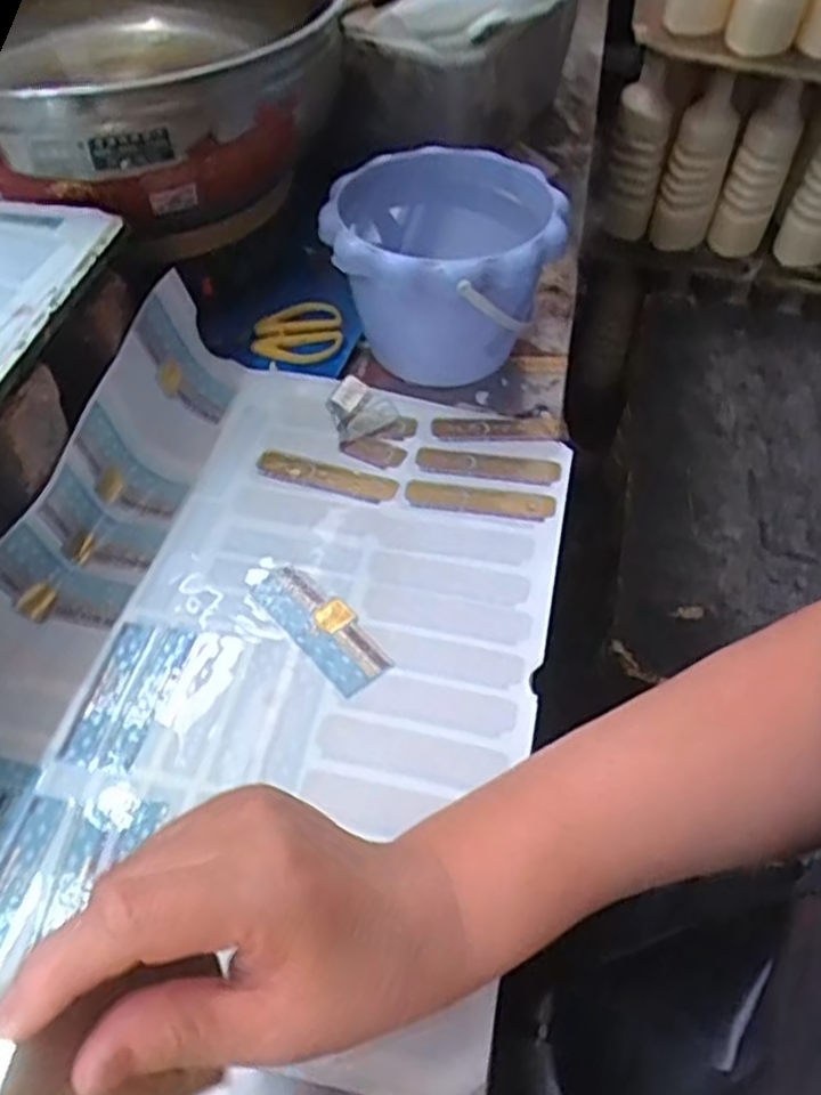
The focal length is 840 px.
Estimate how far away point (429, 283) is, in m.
0.527
